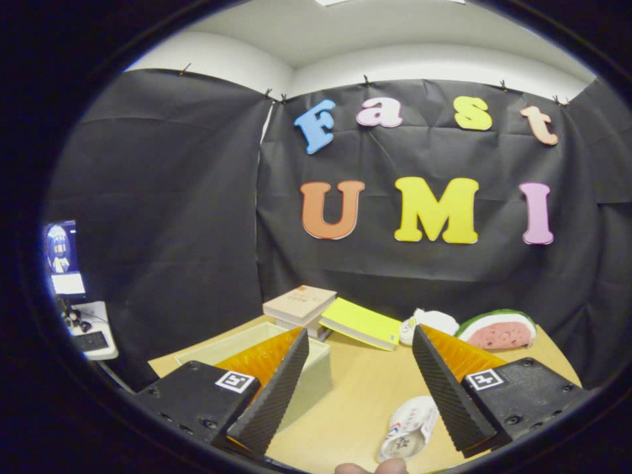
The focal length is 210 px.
Can you tell if the yellow-green book at pixel column 361, row 322 is closer to the camera than the spot at column 259, row 225? Answer yes or no. Answer: Yes
Find the depth of the pale storage box at pixel column 318, row 378. Answer: 34.3cm
Estimate how far the beige book at pixel column 299, row 304 lies from the watermelon-slice toy at pixel column 500, row 328 in the physical scene. Answer: 68.2cm
I want to know how far the beige book at pixel column 299, row 304 is from the camera. Answer: 71.8cm
Does the watermelon-slice toy at pixel column 500, row 328 sit beyond the 100cm mark from the camera? Answer yes or no. Answer: No
Which one is deeper in the image, the spot at column 401, row 241 or the wooden table at pixel column 355, row 395? Answer: The spot at column 401, row 241
